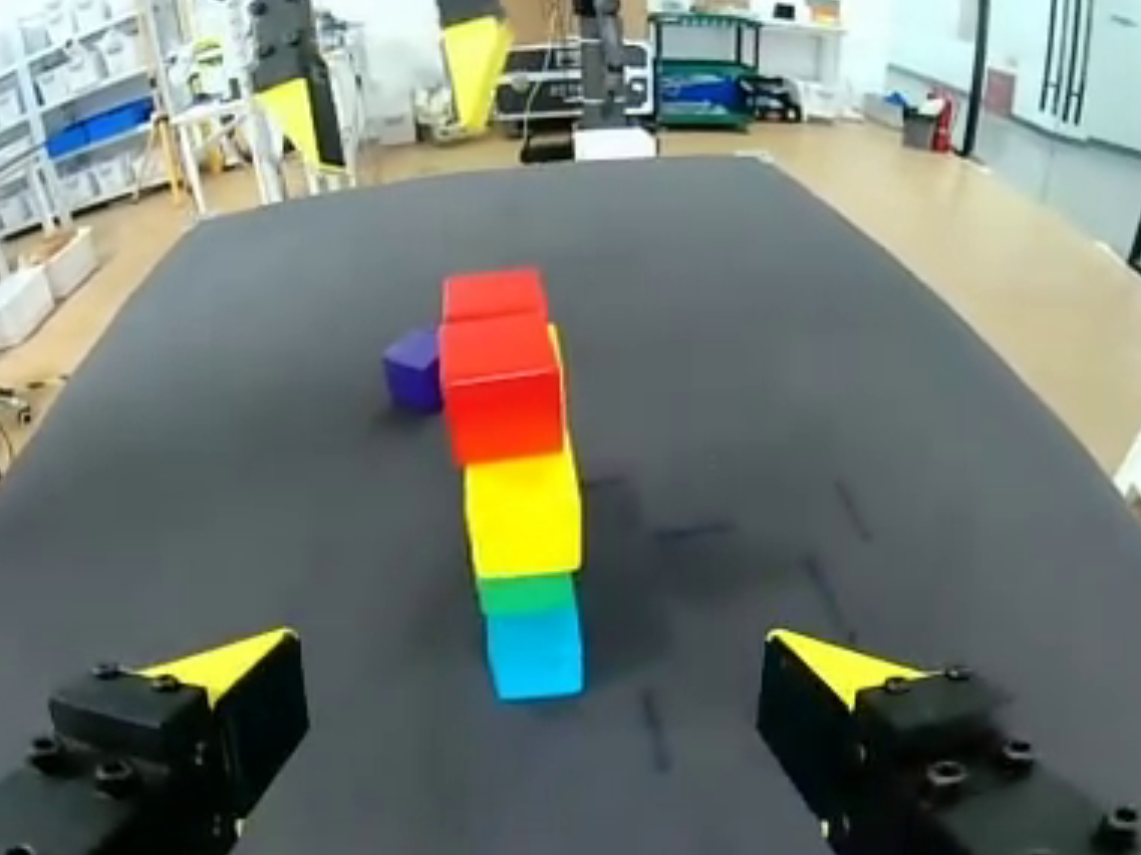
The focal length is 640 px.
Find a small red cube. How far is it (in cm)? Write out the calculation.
Pixel: (498, 362)
Edges: (494, 320), (510, 458)
Size in the image = √((510 - 494)² + (458 - 320)²) = 139 px
Physical size ≈ 3.8 cm
Distance from the camera = focal length · physical size / size in the image = 640 · 3.8 / 139 = 17.5 cm
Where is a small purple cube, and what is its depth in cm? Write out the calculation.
Pixel: (410, 365)
Edges: (409, 333), (414, 411)
Size in the image = √((414 - 409)² + (411 - 333)²) = 78 px
Physical size ≈ 4.3 cm
Distance from the camera = focal length · physical size / size in the image = 640 · 4.3 / 78 = 35.3 cm
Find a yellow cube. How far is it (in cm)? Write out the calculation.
Pixel: (519, 501)
Edges: (466, 518), (580, 505)
Size in the image = √((580 - 466)² + (518 - 505)²) = 115 px
Physical size ≈ 3.0 cm
Distance from the camera = focal length · physical size / size in the image = 640 · 3.0 / 115 = 16.7 cm
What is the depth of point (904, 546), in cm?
25.0
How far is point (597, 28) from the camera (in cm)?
218.0
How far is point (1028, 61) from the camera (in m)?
2.740
